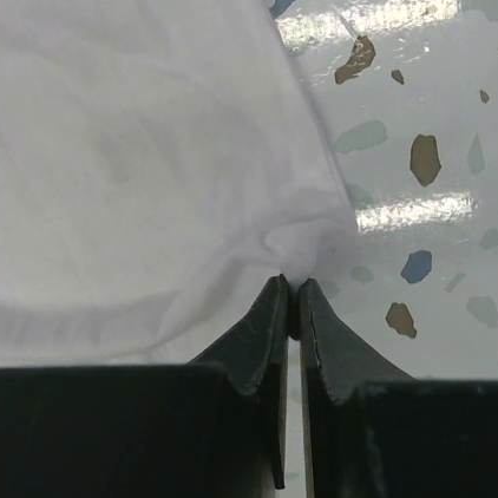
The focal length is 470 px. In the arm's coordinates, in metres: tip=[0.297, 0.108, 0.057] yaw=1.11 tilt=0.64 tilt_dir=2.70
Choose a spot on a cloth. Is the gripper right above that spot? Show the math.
Cloth: at (125, 164)
Where the gripper would land: (296, 253)
Error right in the picture ≈ -0.068 m
Error up in the picture ≈ 0.036 m
Picture right, in the arm's axes = (cos(yaw), sin(yaw)) = (cos(1.11), sin(1.11)) = (0.445, 0.896)
Picture up, in the arm's axes = (-sin(yaw), cos(yaw)) = (-0.896, 0.445)
Move = error right × picture right + error up × picture up = -0.068 × (0.445, 0.896) + 0.036 × (-0.896, 0.445) = (-0.063, -0.045) m
New position = tip + move = (0.297, 0.108) + (-0.063, -0.045) = (0.234, 0.063) m
Distance to move = √((-0.063)² + (-0.045)²) = 0.077 m
Lined up (within 0.02 m)? 0.077 ≥ 0.02, so no
